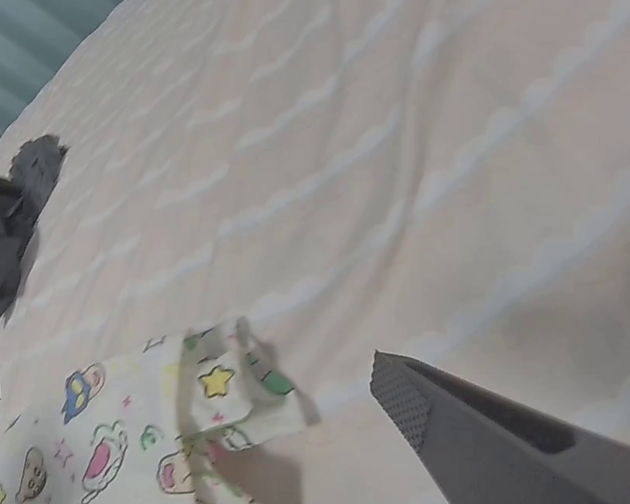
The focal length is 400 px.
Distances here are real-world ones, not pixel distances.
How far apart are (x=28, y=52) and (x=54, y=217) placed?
1.114m

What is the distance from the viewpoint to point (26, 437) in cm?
29.1

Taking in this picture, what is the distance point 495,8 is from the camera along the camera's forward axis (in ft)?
0.793

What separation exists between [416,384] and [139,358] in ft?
0.723

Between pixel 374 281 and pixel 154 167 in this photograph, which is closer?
pixel 374 281

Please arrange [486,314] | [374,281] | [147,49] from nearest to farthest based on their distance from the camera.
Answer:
[486,314]
[374,281]
[147,49]

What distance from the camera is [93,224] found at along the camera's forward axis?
0.461 meters

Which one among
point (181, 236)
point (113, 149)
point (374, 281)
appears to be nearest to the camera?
point (374, 281)

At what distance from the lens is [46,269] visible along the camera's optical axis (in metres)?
0.488

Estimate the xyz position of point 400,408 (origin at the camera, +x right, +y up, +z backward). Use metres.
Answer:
(0.021, -0.036, -0.096)

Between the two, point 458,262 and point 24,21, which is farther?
point 24,21

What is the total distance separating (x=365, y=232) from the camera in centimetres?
26.9

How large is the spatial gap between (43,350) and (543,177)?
1.671 ft

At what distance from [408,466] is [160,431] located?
13.9 cm

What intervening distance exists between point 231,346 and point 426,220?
0.146 m

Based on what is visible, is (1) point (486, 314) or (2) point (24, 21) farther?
(2) point (24, 21)

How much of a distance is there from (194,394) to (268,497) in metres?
0.077

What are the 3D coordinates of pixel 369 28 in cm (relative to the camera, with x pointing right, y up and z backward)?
(5.4, 17.6, -30.3)

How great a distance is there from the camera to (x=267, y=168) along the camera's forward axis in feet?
1.101

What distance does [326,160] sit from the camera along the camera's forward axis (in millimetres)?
308

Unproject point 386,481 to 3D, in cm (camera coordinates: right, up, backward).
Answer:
(4.3, -11.9, -21.0)

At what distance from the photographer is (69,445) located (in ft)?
0.850

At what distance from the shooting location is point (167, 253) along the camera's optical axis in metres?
0.364
